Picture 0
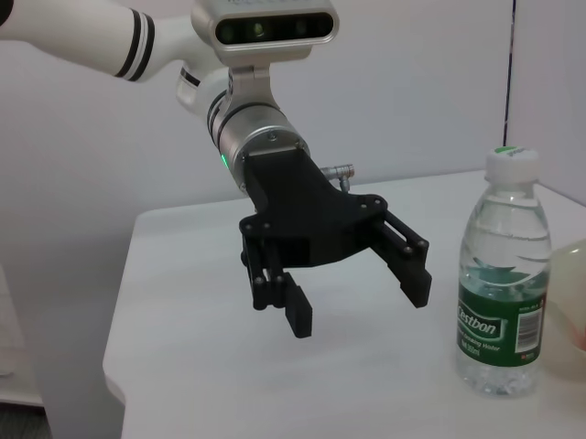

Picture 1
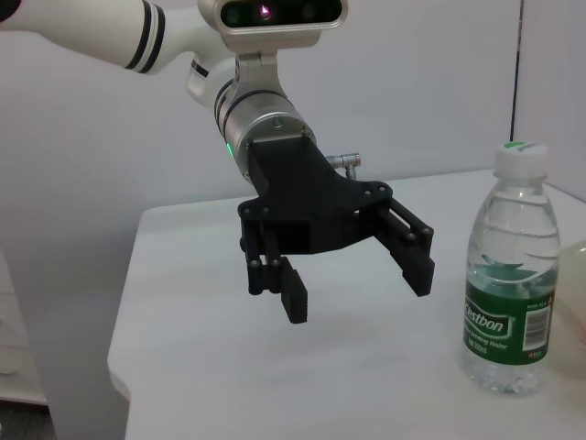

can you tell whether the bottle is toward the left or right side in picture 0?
right
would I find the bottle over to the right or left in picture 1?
right
